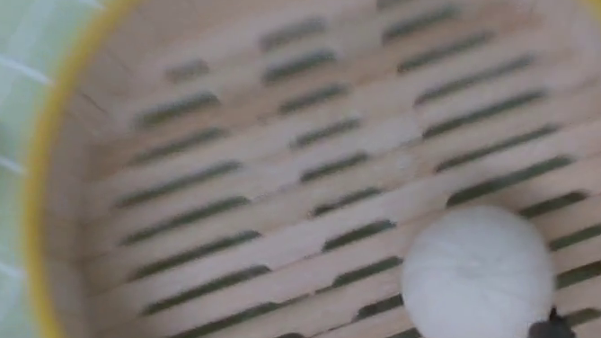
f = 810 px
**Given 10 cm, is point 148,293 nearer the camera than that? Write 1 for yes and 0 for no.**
0

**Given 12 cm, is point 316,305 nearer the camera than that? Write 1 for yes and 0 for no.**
0

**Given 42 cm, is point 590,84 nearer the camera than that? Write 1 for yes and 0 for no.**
1

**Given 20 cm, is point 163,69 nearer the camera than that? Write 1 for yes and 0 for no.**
0

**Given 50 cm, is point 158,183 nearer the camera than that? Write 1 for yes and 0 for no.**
1

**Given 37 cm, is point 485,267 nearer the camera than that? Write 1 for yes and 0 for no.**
1

